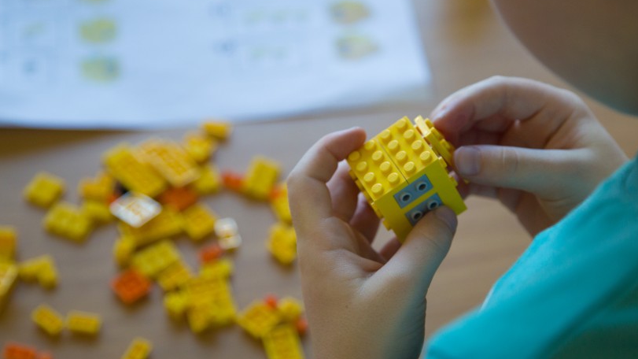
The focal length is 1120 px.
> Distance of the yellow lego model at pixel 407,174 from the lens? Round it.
Approximately 18 in
